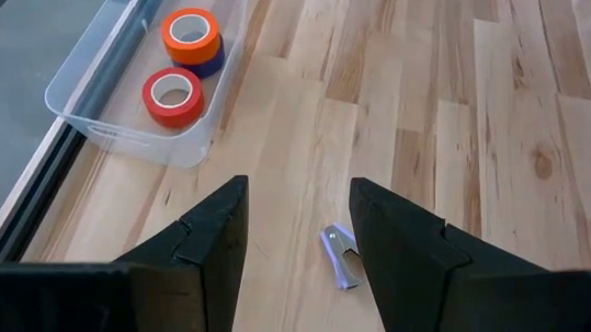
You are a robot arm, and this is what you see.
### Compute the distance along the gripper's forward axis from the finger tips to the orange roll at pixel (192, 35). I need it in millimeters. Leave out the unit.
315

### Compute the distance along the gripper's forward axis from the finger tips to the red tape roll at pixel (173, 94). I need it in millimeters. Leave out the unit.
289

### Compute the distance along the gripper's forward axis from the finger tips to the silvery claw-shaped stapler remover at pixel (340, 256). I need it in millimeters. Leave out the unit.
160

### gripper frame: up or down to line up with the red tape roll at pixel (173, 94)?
down

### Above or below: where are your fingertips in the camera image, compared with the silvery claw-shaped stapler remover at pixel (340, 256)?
above

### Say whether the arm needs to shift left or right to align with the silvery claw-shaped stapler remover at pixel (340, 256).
right

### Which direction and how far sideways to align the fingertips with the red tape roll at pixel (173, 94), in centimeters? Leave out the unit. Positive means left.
+12

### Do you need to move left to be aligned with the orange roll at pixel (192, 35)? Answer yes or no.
yes

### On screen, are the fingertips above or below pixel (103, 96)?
below

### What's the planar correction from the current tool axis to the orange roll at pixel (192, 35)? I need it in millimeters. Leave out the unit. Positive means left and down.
[+99, -28]

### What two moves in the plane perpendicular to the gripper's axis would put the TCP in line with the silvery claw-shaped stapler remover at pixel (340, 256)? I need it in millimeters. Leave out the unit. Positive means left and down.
[-50, +149]

